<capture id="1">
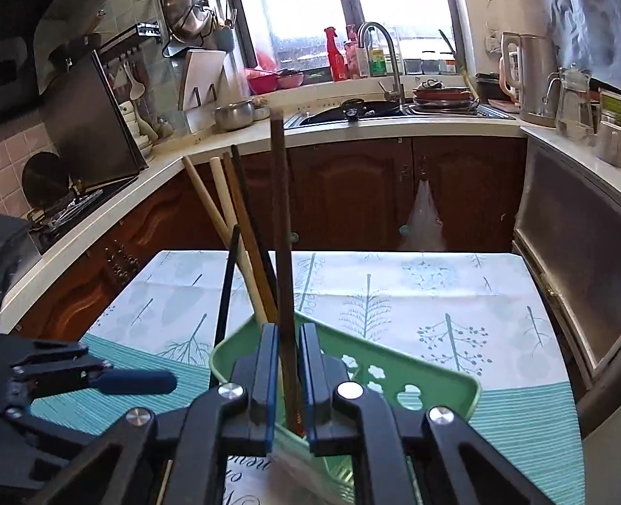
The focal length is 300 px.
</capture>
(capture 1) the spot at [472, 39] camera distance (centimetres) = 91.8
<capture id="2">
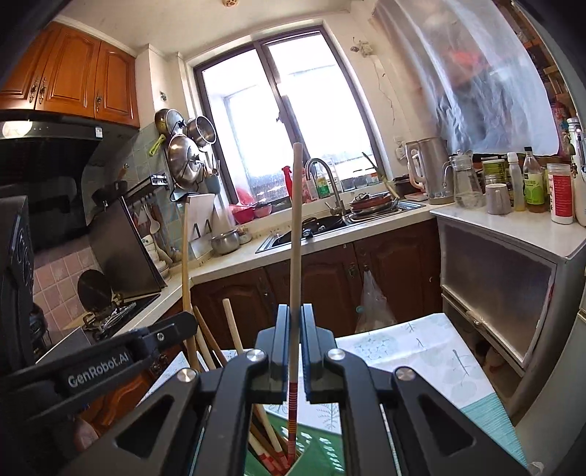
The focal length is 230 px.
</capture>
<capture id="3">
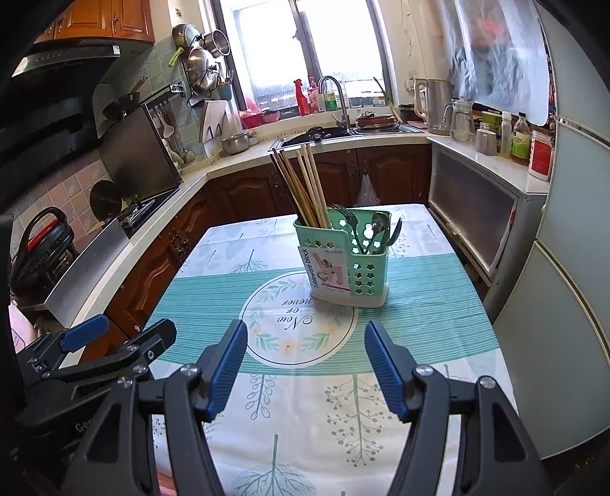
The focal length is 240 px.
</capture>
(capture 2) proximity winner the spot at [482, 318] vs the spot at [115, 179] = spot at [482, 318]
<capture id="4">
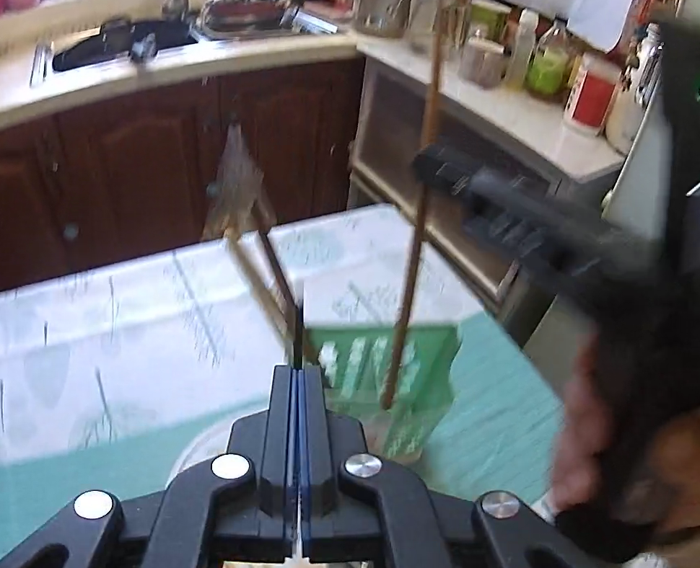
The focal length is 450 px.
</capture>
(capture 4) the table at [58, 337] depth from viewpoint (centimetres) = 43.6
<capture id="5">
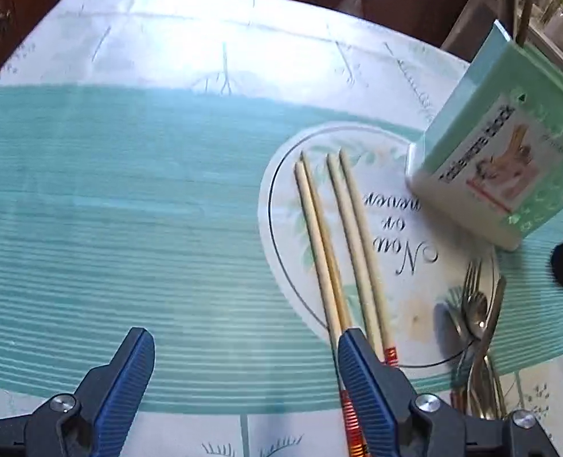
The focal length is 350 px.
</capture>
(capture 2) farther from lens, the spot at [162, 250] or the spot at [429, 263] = spot at [162, 250]
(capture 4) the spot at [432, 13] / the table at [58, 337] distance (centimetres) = 102.0
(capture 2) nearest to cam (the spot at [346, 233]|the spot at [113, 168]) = spot at [346, 233]
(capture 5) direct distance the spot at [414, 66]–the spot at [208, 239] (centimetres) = 35.9
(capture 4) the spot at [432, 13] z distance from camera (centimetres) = 91.1
